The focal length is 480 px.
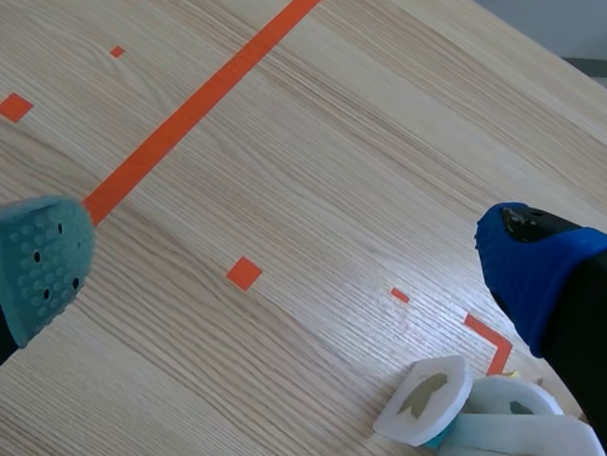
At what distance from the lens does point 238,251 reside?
0.361 metres

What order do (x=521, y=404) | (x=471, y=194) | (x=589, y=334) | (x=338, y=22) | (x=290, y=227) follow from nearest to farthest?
1. (x=589, y=334)
2. (x=521, y=404)
3. (x=290, y=227)
4. (x=471, y=194)
5. (x=338, y=22)

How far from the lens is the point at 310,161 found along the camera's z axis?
39.8 centimetres

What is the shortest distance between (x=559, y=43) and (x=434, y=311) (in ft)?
4.544

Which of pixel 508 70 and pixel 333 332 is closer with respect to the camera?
pixel 333 332

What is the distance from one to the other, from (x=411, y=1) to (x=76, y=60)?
1.084 feet

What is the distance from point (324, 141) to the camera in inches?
16.01

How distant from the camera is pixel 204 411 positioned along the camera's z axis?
322 millimetres

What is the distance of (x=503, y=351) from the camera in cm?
37.5

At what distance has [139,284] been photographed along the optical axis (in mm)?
340

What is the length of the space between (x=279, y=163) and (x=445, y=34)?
0.239 meters

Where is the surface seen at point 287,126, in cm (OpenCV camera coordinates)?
(-1.3, -8.7, 40.5)

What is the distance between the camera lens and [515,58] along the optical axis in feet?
1.595

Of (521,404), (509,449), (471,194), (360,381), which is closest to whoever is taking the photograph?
(509,449)

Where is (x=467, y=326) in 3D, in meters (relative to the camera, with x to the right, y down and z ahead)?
(0.131, 0.079, 0.376)

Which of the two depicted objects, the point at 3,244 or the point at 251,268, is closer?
the point at 3,244

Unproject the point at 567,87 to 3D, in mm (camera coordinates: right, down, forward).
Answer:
(285, -151, 487)

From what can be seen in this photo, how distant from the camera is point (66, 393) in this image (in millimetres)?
311

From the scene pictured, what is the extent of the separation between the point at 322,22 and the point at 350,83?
7.2 centimetres

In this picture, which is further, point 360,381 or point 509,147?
point 509,147

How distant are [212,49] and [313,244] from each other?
0.197 m

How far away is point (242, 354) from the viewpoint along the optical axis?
338 mm

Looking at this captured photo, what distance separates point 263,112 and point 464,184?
0.190 meters
